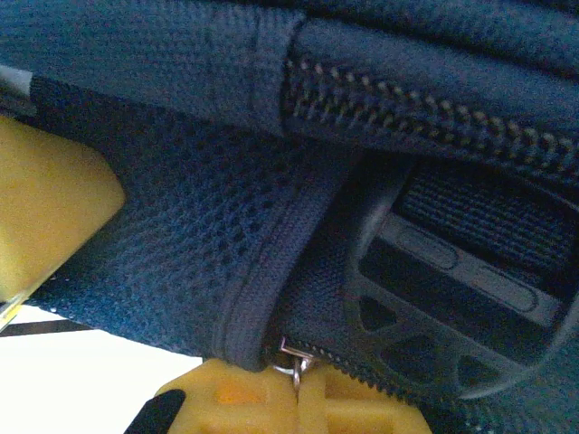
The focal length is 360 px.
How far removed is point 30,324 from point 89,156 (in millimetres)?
74

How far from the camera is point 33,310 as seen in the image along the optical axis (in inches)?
4.47

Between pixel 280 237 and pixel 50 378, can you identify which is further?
pixel 50 378

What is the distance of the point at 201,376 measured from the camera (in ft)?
0.223

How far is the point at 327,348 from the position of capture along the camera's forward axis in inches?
2.49

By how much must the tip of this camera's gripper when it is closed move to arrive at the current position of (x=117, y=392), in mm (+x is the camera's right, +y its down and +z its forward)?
(-53, 17, 12)

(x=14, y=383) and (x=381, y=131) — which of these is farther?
(x=14, y=383)

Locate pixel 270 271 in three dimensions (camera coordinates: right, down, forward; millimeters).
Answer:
(-3, 9, 64)

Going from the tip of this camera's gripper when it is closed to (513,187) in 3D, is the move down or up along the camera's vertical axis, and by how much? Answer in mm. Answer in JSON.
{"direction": "up", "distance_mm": 39}

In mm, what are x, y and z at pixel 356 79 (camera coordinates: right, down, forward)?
(9, -18, 46)

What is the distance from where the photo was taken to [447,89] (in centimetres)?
4.5

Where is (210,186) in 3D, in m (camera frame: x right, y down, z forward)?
(-0.015, -0.007, 0.069)

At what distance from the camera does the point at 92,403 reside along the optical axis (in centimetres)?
10.6

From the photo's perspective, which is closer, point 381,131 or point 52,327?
point 381,131

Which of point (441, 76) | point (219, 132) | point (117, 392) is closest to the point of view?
point (441, 76)

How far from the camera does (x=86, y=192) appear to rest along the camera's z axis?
2.77 inches

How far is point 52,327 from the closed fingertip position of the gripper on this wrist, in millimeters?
79

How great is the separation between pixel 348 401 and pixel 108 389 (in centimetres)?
8.2

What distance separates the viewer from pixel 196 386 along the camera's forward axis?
0.213 ft

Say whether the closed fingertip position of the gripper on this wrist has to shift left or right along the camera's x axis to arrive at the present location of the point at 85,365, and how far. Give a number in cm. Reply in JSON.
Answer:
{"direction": "left", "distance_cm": 6.4}

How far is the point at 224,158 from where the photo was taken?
68mm

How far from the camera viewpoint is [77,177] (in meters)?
0.070

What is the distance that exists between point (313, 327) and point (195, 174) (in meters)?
0.036

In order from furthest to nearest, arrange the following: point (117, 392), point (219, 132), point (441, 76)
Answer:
point (117, 392), point (219, 132), point (441, 76)

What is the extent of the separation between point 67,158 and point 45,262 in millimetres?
22

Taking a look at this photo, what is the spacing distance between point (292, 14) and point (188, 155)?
3.4cm
